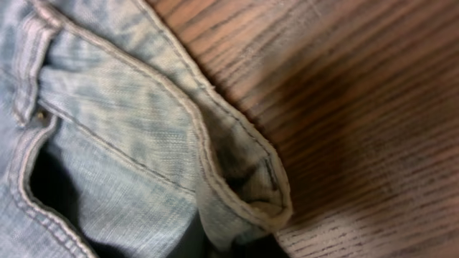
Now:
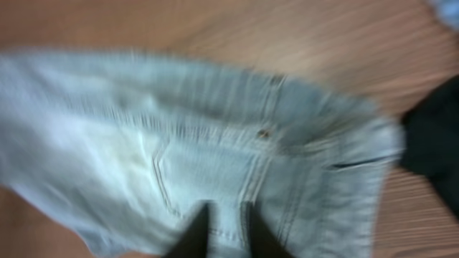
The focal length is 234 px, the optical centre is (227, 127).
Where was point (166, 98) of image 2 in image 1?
out of view
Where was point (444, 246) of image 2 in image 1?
out of view
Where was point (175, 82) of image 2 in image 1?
out of view
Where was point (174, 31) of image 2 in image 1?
out of view
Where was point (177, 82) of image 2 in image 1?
out of view
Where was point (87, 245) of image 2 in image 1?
out of view
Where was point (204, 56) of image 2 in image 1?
out of view
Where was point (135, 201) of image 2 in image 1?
out of view
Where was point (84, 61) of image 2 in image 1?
out of view
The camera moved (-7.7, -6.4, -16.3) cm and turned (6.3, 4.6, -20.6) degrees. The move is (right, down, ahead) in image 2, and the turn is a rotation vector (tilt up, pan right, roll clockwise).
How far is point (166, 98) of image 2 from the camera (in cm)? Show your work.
Same point in image 1: out of view, so can't triangulate
Depth: about 28.5 cm
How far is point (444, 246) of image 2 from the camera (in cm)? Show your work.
Same point in image 1: out of view, so can't triangulate
Depth: about 21.8 cm
